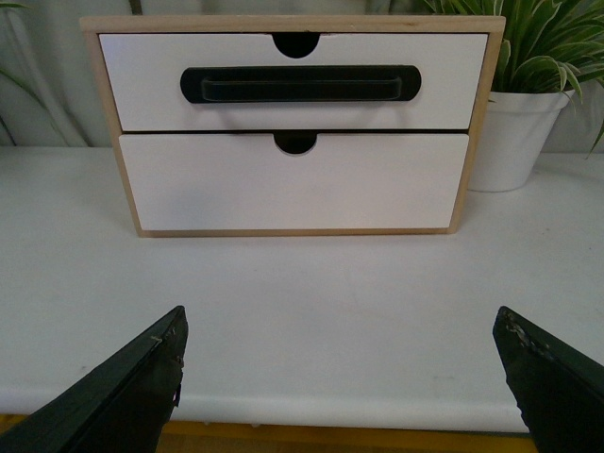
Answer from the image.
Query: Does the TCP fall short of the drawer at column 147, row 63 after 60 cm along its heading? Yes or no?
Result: no
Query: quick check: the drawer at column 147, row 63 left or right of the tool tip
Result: left
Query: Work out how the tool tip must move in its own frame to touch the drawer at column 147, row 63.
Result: 13.7 cm to the left; 3.5 cm up; 26.0 cm forward
